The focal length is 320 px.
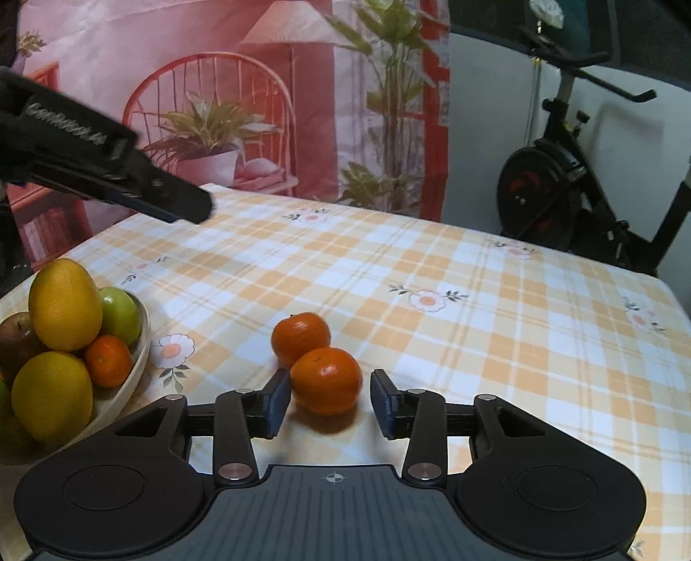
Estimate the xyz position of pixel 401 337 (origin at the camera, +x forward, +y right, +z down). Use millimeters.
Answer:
(227, 50, 26)

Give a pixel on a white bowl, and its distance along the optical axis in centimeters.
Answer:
(138,367), 18.1 centimeters

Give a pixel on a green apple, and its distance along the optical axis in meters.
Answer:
(121,314), 0.200 meters

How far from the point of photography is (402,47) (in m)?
0.656

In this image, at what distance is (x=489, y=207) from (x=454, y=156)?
0.330m

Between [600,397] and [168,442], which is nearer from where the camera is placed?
[168,442]

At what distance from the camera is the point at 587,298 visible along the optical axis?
0.818 feet

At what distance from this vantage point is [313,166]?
0.773 meters

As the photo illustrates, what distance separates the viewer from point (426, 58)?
0.694 meters

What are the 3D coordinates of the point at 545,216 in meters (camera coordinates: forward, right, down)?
(1.005, 0.819, -0.328)

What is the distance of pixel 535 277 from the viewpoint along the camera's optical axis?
0.941 feet

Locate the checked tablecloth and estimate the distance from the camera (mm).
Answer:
(432,258), 321 mm

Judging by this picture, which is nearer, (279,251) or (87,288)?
(87,288)

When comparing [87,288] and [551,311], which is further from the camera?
[551,311]

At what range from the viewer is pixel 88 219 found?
1.882ft

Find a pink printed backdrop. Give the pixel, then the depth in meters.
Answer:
[215,108], 0.589 meters

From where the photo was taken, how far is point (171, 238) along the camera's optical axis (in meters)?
0.402

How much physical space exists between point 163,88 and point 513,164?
1.275m

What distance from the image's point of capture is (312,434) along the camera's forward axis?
16.6 centimetres

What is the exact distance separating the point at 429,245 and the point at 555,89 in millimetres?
1443

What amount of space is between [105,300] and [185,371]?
0.084 meters
